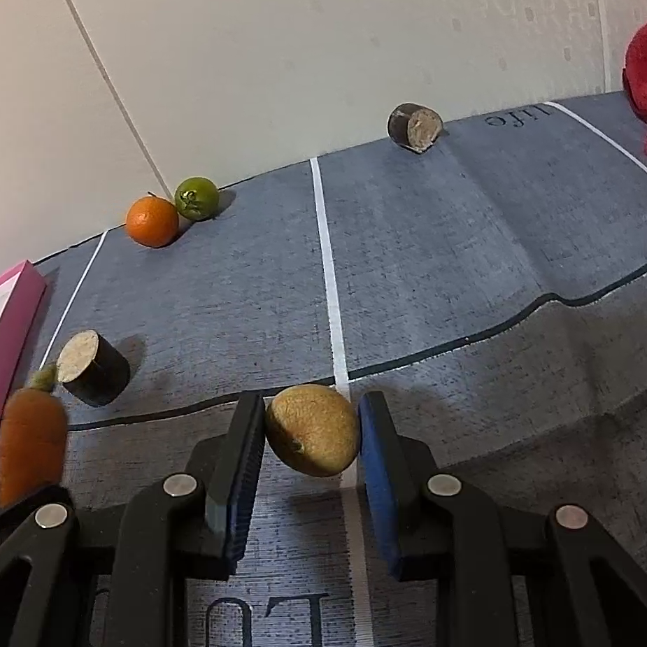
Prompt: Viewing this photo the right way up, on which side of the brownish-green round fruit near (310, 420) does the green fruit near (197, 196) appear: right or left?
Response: Left

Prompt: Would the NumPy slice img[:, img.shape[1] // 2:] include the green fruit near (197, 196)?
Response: No

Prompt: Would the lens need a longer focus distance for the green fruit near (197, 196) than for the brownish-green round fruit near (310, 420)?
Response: Yes

